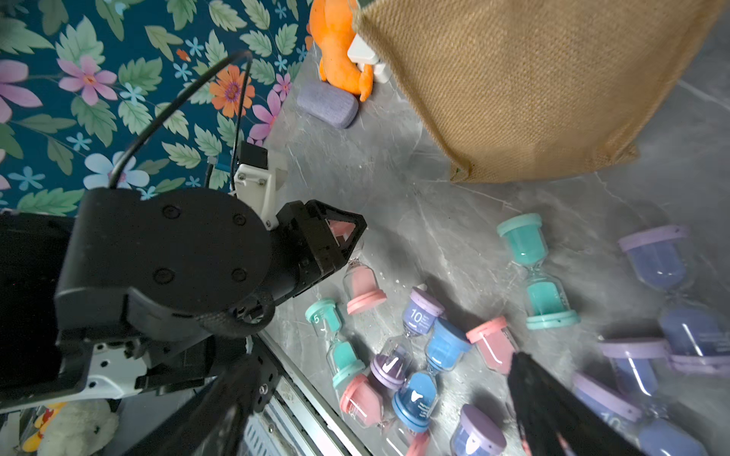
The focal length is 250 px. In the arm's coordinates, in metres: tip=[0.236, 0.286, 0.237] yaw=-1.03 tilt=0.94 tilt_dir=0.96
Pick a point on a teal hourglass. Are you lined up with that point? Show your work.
Teal hourglass: at (537, 272)
Going straight down, the gripper lands at: (473, 344)
Offset right in the picture ≈ 0.067 m
Offset up in the picture ≈ 0.063 m
Picture right, in the arm's axes = (cos(yaw), sin(yaw)) = (cos(-1.03), sin(-1.03)) = (0.515, -0.857)
Picture up, in the arm's axes = (-sin(yaw), cos(yaw)) = (0.857, 0.515)
Move = offset right * picture right + offset up * picture up = 0.067 * (0.515, -0.857) + 0.063 * (0.857, 0.515) = (0.088, -0.025) m
New position = tip + move = (0.236, 0.286) + (0.088, -0.025) = (0.324, 0.261) m
Length of the move = sqrt(0.088^2 + (-0.025)^2) = 0.091 m
Lined up (within 0.02 m)? 0.091 >= 0.02, so no
